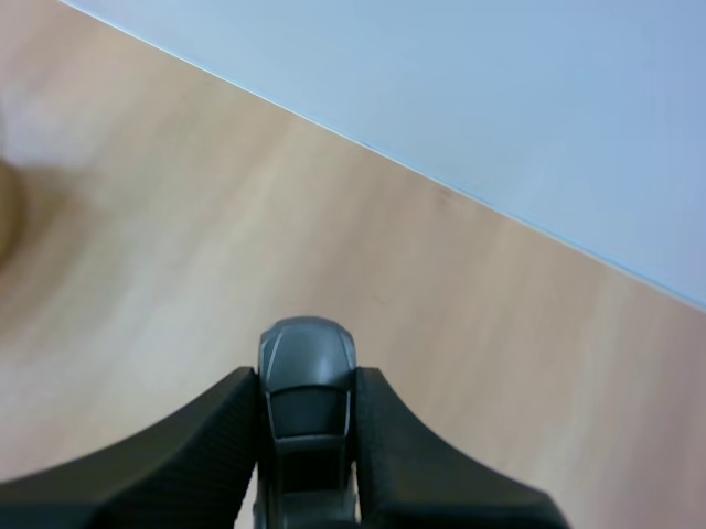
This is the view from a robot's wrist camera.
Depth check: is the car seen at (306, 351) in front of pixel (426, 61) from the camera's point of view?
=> yes
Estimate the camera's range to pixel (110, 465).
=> 0.062 metres
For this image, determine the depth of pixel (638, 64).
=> 0.260 metres
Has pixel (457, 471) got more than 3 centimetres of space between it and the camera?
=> yes
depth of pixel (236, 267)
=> 0.303 metres
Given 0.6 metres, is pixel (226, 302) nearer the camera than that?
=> yes
